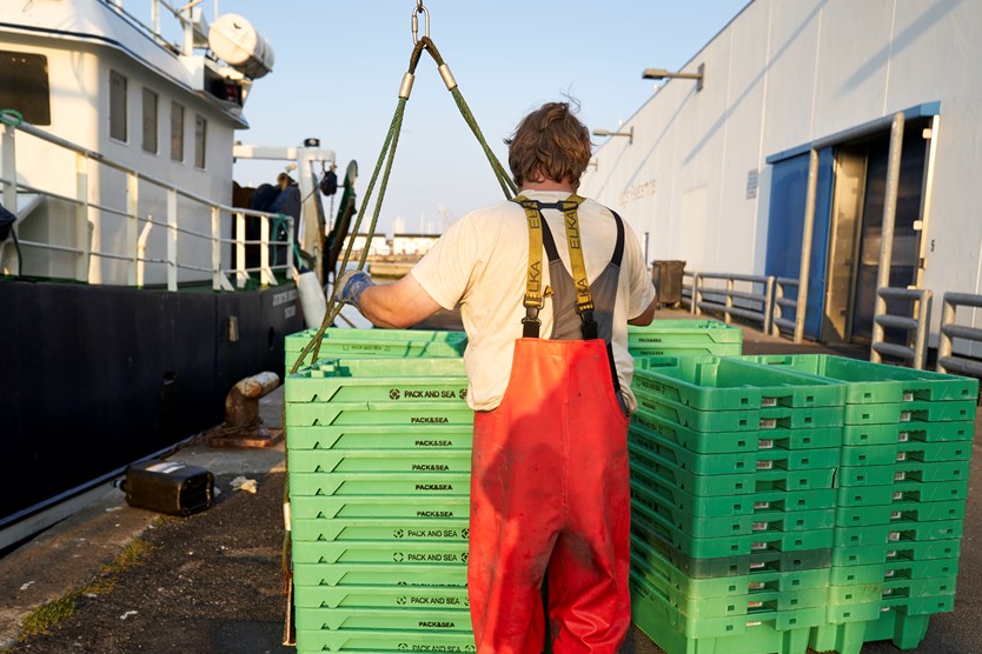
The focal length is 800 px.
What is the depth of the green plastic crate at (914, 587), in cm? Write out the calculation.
Endpoints: (881, 587), (956, 585)
True span ≈ 31.9 cm
Span in the image = √((956 - 881)² + (587 - 585)²) = 75 px
Distance = focal length × true span / span in the image = 800 × 31.9 / 75 = 340.3 cm
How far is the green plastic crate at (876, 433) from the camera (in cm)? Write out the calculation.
Endpoints: (843, 436), (909, 433)
True span ≈ 27.0 cm
Span in the image = √((909 - 843)² + (436 - 433)²) = 66 px
Distance = focal length × true span / span in the image = 800 × 27.0 / 66 = 327.3 cm
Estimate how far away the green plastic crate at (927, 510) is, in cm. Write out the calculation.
Endpoints: (890, 514), (965, 509)
True span ≈ 31.9 cm
Span in the image = √((965 - 890)² + (514 - 509)²) = 75 px
Distance = focal length × true span / span in the image = 800 × 31.9 / 75 = 340.3 cm
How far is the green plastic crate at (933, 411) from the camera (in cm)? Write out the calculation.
Endpoints: (900, 412), (976, 410)
True span ≈ 31.9 cm
Span in the image = √((976 - 900)² + (412 - 410)²) = 76 px
Distance = focal length × true span / span in the image = 800 × 31.9 / 76 = 335.8 cm
